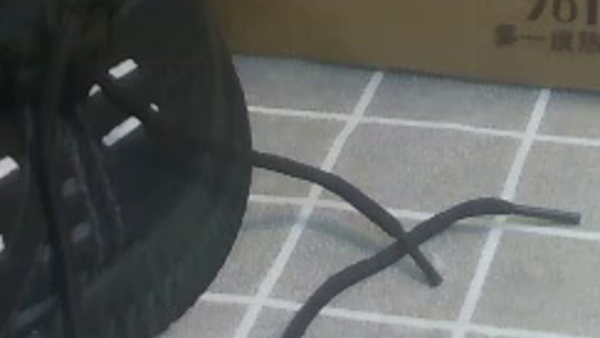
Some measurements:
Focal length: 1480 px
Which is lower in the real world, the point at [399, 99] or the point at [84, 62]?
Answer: the point at [399, 99]
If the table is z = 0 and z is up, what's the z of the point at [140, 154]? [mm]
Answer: roughly 35 millimetres
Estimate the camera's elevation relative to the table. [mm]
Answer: roughly 223 millimetres
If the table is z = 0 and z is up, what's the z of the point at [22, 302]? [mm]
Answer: roughly 34 millimetres
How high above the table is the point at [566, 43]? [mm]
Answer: roughly 15 millimetres
